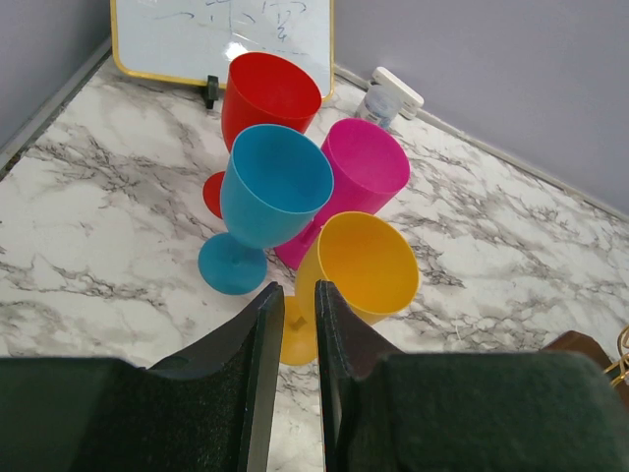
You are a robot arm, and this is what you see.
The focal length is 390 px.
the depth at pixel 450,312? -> about 50.7 centimeters
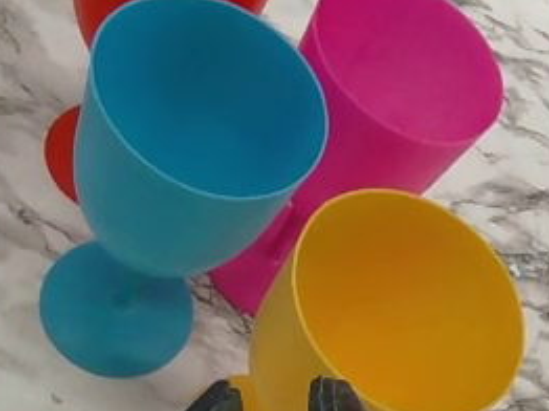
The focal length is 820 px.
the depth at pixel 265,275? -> about 43.8 centimeters
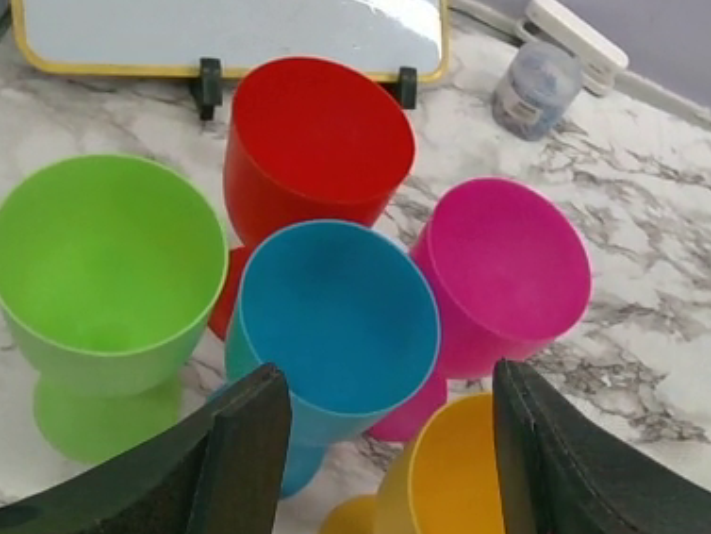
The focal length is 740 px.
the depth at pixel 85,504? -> about 8.0 centimeters
